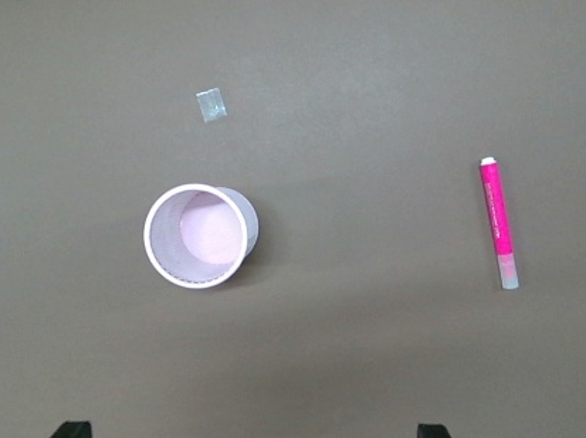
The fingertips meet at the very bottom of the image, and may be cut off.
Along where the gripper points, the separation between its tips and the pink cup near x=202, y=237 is 37.9 cm.
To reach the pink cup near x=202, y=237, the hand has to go left.
